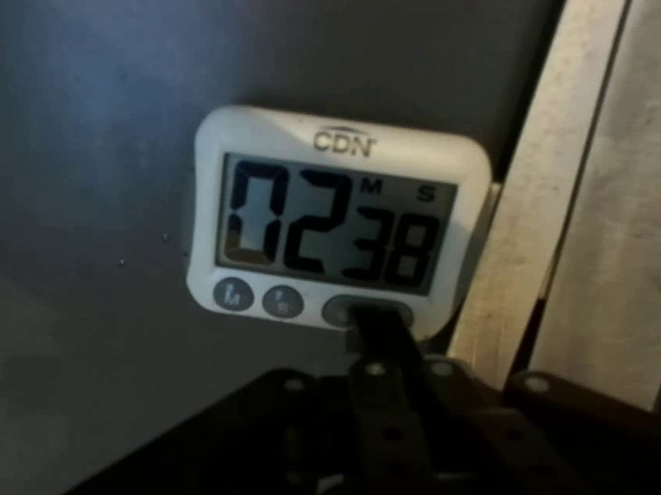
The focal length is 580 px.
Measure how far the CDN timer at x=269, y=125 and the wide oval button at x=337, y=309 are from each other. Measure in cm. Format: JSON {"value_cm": 5.6}
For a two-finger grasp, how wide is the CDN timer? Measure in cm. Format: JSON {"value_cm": 7.7}
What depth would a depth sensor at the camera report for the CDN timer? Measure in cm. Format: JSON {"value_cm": 15.2}
